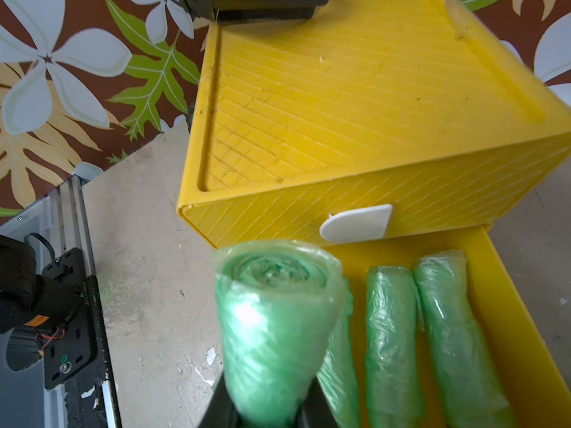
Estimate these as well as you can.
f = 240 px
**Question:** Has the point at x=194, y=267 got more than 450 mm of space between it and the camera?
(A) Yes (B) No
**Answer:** B

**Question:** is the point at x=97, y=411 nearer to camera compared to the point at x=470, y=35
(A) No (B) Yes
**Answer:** A

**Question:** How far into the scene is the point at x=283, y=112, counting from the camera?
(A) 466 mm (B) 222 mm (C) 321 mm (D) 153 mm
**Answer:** D

